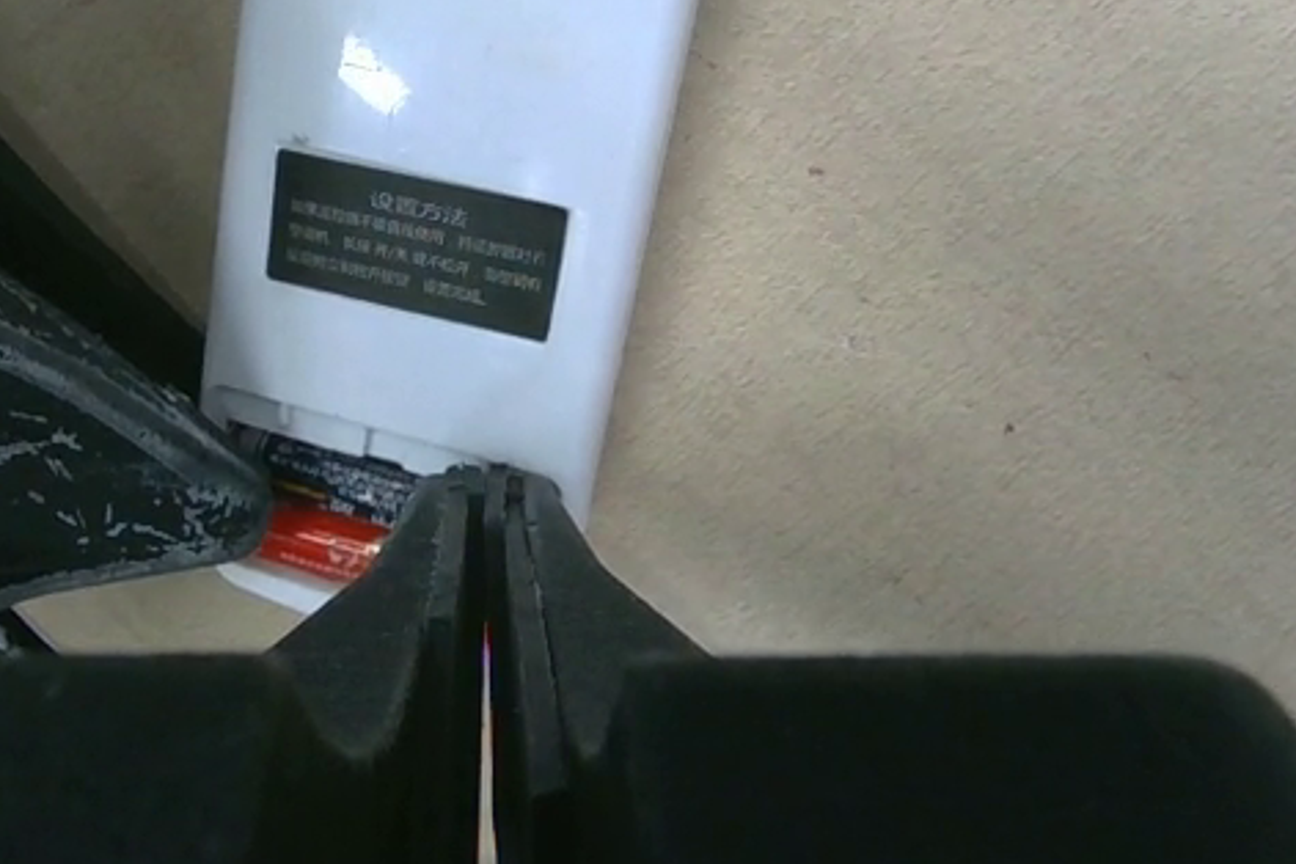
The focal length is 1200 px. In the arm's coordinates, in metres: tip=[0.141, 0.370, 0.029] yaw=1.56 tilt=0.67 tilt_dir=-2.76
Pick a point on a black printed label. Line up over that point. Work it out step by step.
Black printed label: at (419, 246)
Where the gripper would land: (538, 417)
Gap right in the picture ~ -0.010 m
Gap up in the picture ~ 0.028 m
Picture right, in the arm's axes = (cos(yaw), sin(yaw)) = (cos(1.56), sin(1.56)) = (0.011, 1.000)
Picture up, in the arm's axes = (-sin(yaw), cos(yaw)) = (-1.000, 0.011)
Move = gap right * picture right + gap up * picture up = -0.010 * (0.011, 1.000) + 0.028 * (-1.000, 0.011) = (-0.028, -0.010) m
New position = tip + move = (0.141, 0.370) + (-0.028, -0.010) = (0.113, 0.360) m
Distance to move = sqrt((-0.028)**2 + (-0.010)**2) = 0.030 m
Lined up before the move (within 0.02 m)? 0.030 >= 0.02, so no
